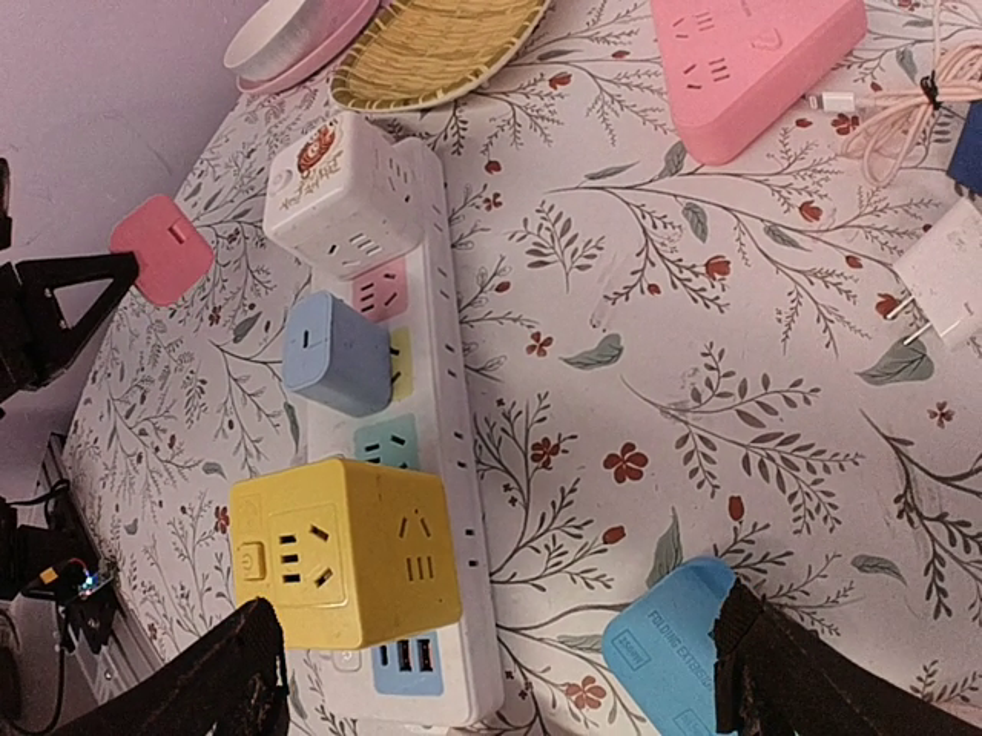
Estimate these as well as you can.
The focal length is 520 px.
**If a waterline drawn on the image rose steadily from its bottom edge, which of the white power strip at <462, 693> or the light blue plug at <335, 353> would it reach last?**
the light blue plug

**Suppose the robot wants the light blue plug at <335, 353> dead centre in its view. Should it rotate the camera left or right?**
left

